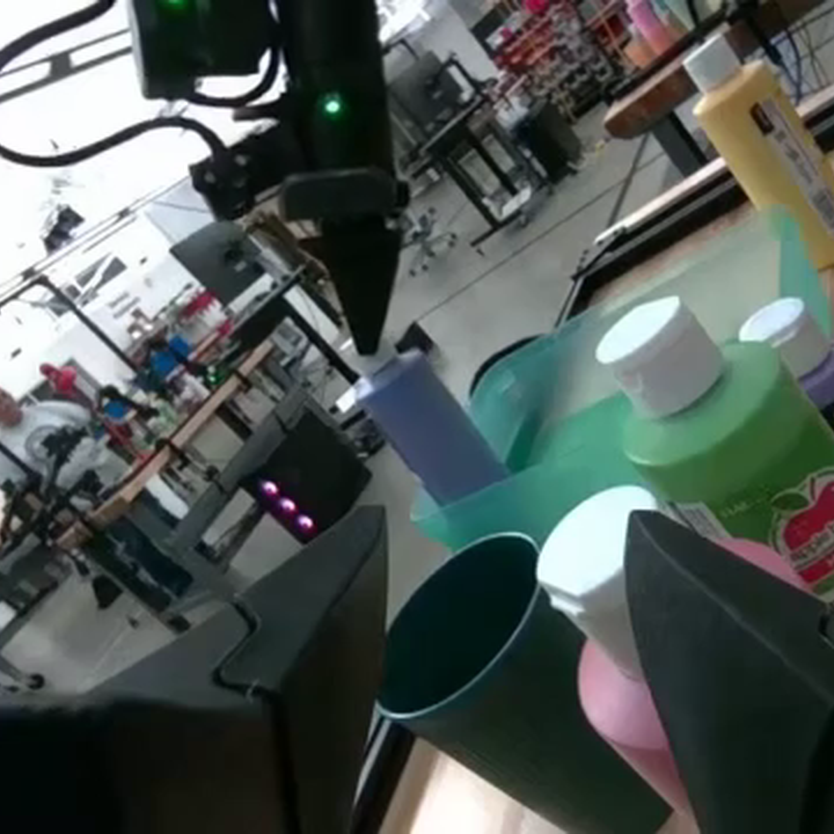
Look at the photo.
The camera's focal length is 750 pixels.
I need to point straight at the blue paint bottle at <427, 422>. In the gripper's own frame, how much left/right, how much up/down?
Left 2.6 centimeters; down 9.6 centimeters
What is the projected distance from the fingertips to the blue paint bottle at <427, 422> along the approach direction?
32.5 centimeters
